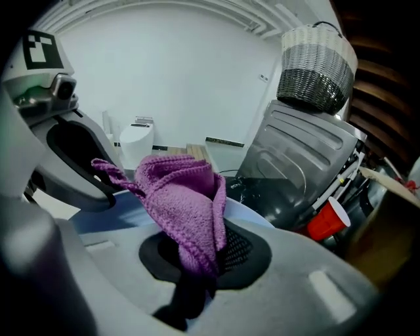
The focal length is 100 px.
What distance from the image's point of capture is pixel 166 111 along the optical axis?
55.69 inches

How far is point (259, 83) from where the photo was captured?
1386 millimetres

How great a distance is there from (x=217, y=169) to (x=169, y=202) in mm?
1187

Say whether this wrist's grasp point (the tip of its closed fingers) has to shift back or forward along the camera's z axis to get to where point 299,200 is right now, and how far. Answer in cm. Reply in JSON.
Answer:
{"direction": "forward", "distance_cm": 11.1}

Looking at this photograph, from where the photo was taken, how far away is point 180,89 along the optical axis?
1.272 metres

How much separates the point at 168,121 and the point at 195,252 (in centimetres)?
178.9

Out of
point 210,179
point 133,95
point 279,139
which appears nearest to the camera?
point 210,179

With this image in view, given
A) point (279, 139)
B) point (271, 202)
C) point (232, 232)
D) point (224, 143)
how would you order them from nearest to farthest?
1. point (232, 232)
2. point (271, 202)
3. point (279, 139)
4. point (224, 143)

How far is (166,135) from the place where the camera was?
1.649 m

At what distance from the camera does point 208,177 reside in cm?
10.4

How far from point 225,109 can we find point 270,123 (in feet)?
4.302

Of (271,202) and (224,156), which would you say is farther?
(224,156)

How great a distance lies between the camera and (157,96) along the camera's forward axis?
1.251 meters

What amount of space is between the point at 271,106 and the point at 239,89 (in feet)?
4.379

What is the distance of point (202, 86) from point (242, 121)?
37.48 inches

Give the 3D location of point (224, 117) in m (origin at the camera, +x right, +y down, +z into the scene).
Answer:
(0.290, -0.873, 1.677)

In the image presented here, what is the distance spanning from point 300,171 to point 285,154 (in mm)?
112

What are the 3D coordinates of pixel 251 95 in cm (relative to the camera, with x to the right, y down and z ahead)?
(78.3, -129.0, 150.8)

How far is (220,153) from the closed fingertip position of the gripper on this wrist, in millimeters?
1558

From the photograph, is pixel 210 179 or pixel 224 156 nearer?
pixel 210 179

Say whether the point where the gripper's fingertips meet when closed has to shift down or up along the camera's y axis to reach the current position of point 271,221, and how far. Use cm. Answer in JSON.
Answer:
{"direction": "down", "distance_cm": 4.7}

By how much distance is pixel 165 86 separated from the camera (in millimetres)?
1194

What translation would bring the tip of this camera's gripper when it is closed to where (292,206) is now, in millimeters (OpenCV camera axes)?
(211, 48, 84)

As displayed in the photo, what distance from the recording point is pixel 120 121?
1285 mm

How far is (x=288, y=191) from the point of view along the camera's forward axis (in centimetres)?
23.8

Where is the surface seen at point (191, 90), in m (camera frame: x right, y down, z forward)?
(-0.259, -1.159, 1.322)

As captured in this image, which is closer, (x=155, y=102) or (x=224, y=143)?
(x=155, y=102)
